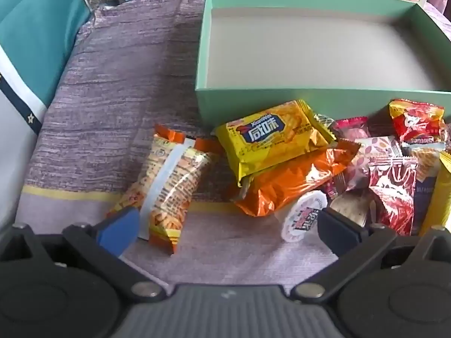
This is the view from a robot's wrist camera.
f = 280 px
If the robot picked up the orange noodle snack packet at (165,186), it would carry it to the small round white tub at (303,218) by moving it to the right in the frame.
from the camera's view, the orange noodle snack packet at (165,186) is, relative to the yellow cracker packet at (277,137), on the left.
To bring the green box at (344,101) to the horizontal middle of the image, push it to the left.
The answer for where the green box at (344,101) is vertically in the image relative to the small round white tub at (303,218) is up.
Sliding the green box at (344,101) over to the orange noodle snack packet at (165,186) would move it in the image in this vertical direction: down.
